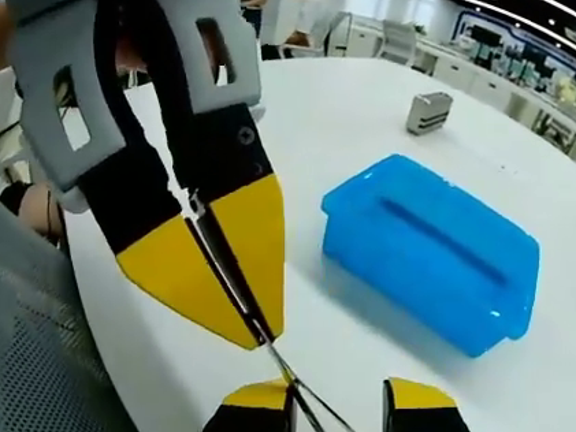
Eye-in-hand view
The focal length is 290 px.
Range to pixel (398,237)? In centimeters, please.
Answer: Maybe 25.1 centimeters.
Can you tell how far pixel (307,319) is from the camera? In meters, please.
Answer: 0.189 meters from the camera.
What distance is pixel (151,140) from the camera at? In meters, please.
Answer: About 0.368 meters.
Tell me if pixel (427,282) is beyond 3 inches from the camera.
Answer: Yes
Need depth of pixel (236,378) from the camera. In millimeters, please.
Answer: It's about 155 millimeters away.
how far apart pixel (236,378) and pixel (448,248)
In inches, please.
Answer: I get 8.5 inches.
